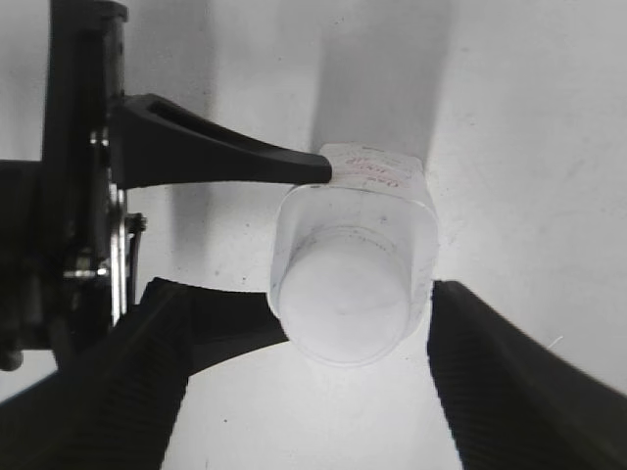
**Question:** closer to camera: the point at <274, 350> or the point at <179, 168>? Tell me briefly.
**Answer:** I'd say the point at <179, 168>.

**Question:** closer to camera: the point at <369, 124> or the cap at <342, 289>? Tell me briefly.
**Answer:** I'd say the cap at <342, 289>.

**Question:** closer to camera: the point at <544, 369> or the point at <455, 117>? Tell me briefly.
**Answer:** I'd say the point at <544, 369>.

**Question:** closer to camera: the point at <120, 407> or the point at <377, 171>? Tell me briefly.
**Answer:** I'd say the point at <120, 407>.

